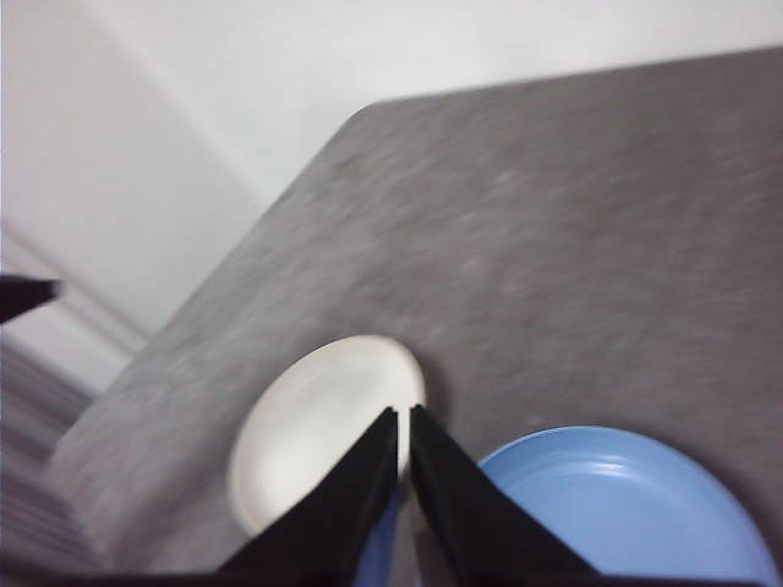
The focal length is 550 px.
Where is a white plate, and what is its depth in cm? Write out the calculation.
Position in the image: (319, 406)
Edge pixels: (230, 465), (423, 383)
Apparent span = √((423 - 230)² + (465 - 383)²) = 210 px
True span ≈ 19.8 cm
Distance from the camera = focal length · true span / apparent span = 550 · 19.8 / 210 = 51.9 cm
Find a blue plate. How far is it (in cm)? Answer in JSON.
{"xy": [624, 498], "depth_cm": 35.2}
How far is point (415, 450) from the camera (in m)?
0.10
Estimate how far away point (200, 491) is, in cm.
55.4
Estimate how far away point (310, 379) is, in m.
0.56
